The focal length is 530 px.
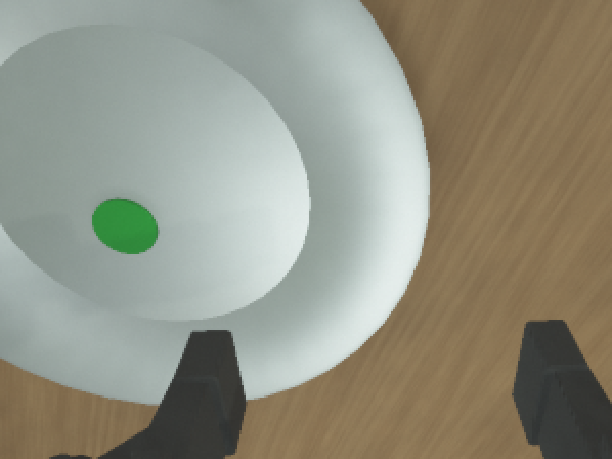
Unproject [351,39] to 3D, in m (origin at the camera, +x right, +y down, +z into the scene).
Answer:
(0.016, -0.061, 0.181)

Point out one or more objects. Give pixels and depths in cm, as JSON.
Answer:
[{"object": "coin", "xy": [125, 226], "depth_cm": 23.1}, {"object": "plate", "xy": [144, 101], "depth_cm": 20.7}]

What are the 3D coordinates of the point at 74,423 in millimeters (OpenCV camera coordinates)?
(-126, 108, 305)

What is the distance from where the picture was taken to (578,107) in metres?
0.20

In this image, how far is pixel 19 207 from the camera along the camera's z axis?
0.23 meters

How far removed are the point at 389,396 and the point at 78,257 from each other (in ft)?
0.55

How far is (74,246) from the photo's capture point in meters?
0.24

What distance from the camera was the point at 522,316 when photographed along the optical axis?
250 mm

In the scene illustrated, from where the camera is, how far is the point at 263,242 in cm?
23.3

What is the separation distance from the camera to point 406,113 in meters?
0.19

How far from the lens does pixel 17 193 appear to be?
230 mm

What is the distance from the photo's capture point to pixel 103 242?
9.30 inches
